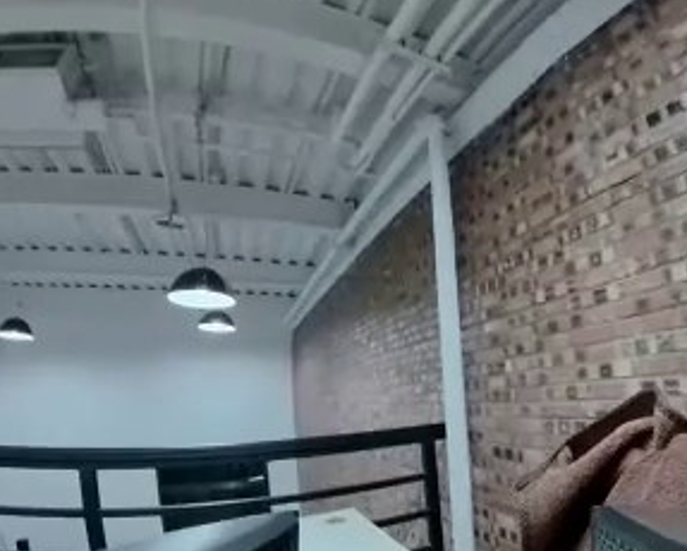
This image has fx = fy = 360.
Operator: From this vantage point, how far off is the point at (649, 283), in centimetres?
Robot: 78.4 centimetres.
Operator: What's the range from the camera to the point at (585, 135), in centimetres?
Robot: I'd estimate 107.1 centimetres.
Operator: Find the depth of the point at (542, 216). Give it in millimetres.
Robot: It's 1242 millimetres away.
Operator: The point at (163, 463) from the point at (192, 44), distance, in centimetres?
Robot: The distance is about 211.4 centimetres.
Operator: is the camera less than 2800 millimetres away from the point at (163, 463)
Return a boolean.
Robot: True
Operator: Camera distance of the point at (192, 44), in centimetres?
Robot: About 197.3 centimetres.
